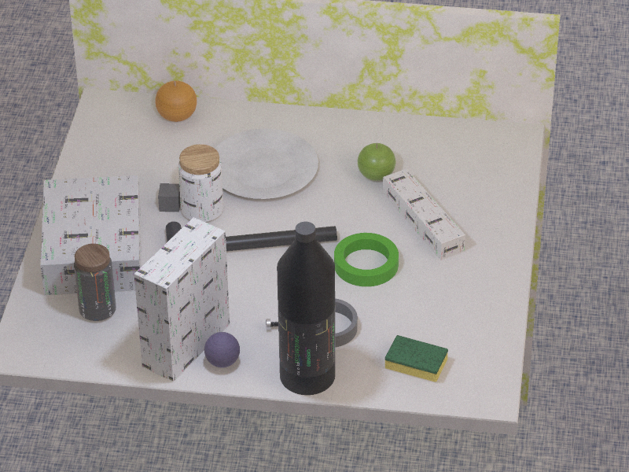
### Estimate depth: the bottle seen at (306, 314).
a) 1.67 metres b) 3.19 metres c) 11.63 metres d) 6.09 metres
b)

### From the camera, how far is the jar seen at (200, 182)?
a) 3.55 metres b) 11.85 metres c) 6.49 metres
a)

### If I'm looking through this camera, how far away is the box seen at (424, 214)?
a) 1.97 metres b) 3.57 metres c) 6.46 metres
b)

